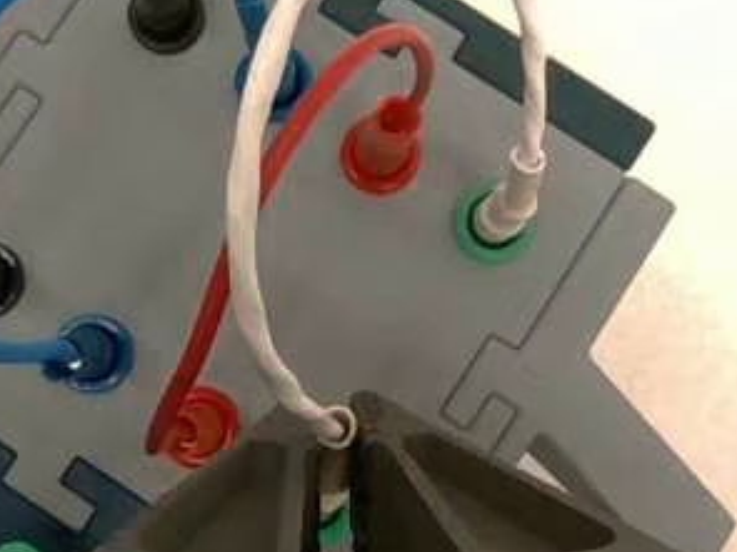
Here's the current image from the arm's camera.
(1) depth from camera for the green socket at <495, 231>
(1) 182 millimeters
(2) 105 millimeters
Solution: (1) 182 millimeters
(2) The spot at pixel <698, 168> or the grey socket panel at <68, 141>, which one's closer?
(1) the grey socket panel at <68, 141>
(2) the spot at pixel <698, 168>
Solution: (1) the grey socket panel at <68, 141>
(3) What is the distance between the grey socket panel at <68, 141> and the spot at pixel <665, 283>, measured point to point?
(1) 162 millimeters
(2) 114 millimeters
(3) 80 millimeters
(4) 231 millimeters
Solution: (1) 162 millimeters
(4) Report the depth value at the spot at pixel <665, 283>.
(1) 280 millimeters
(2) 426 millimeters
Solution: (1) 280 millimeters
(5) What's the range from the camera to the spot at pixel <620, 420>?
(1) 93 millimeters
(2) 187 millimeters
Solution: (2) 187 millimeters
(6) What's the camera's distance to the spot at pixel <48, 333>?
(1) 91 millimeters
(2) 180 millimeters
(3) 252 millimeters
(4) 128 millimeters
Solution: (2) 180 millimeters
